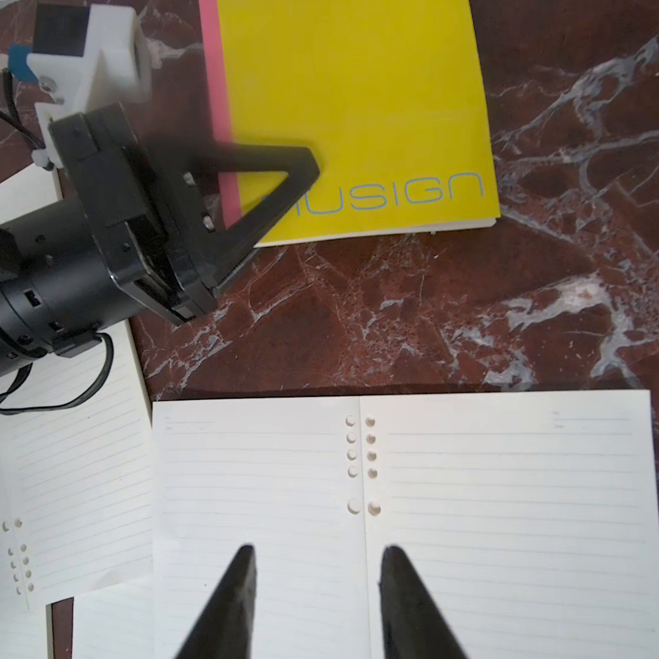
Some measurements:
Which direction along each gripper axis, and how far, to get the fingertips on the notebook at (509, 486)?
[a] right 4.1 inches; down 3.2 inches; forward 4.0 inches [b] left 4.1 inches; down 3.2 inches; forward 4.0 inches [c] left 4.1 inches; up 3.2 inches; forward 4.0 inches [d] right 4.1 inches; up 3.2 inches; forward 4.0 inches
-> a
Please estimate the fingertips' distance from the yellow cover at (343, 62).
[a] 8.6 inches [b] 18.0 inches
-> a
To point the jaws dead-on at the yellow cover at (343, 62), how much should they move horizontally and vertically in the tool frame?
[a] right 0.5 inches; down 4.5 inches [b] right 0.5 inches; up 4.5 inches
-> b
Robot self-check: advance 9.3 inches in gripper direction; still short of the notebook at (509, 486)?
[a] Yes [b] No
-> b
